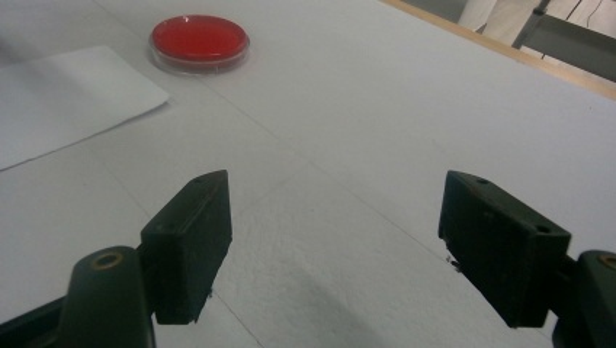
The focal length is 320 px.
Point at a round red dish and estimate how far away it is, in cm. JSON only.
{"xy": [199, 41], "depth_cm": 25.7}
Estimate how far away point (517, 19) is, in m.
2.33
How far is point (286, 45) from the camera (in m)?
0.30
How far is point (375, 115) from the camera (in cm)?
24.2
